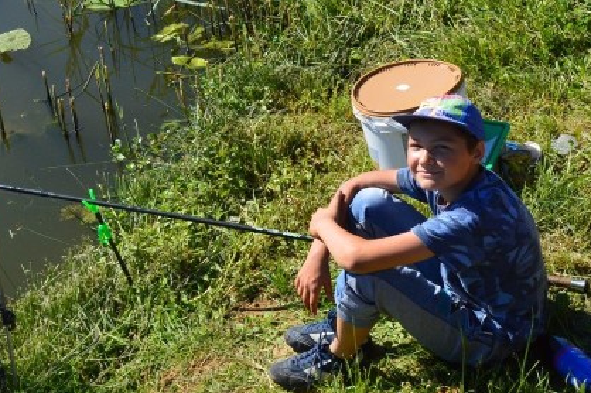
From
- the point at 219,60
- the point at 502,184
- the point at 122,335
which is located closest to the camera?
the point at 502,184

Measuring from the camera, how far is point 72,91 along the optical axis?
18.2 feet

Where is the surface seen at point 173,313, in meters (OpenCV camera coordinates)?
(-0.40, 0.38, 3.97)

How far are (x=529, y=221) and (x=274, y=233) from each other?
2.71ft

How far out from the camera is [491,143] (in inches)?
152

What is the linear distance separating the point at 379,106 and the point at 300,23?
4.99ft

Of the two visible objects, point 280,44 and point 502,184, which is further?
point 280,44

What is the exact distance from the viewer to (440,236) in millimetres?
2954

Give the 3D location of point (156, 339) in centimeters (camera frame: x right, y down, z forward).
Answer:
(-45, 46, 388)

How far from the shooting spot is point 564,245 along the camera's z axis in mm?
3695

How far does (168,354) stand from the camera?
3801mm

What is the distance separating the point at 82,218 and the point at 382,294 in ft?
6.54

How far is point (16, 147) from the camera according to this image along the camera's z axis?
5279 mm

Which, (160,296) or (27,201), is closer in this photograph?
(160,296)

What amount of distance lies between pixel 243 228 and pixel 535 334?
3.01 feet

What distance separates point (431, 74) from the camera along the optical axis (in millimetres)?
4017

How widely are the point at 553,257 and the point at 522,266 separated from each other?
0.57m

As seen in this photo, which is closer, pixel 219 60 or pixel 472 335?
pixel 472 335

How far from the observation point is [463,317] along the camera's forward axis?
311 cm

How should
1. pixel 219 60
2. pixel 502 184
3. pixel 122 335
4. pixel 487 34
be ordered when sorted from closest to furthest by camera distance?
pixel 502 184 → pixel 122 335 → pixel 487 34 → pixel 219 60

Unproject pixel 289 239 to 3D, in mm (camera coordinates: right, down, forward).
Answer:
(-22, 145, 4078)

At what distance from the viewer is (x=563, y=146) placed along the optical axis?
4073 mm

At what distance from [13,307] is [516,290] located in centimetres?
190
